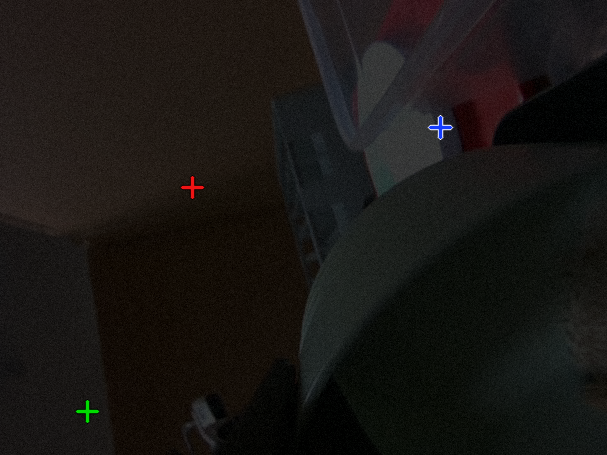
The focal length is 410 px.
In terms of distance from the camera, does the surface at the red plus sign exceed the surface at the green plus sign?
No
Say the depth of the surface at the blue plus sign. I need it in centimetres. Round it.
27 centimetres
